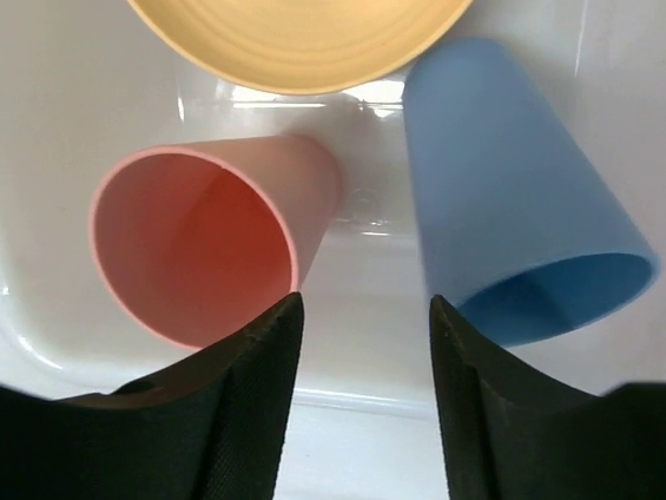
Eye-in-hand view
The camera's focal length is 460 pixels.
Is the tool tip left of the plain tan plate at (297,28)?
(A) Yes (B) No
B
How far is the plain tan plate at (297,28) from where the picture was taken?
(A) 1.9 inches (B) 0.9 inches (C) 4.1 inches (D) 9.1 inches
D
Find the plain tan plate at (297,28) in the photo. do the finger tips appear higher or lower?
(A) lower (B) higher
A
